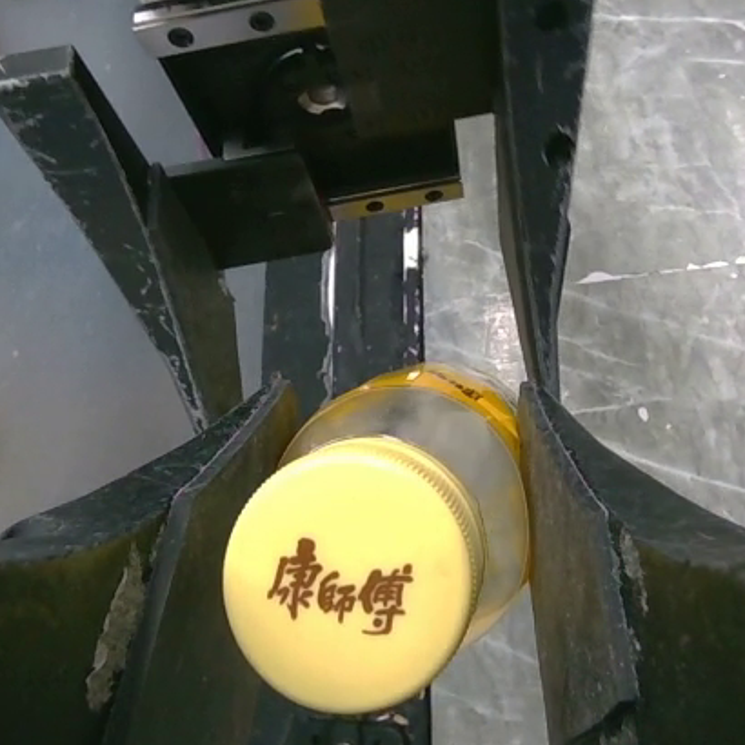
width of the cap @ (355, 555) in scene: 32 millimeters
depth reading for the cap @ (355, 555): 82 millimeters
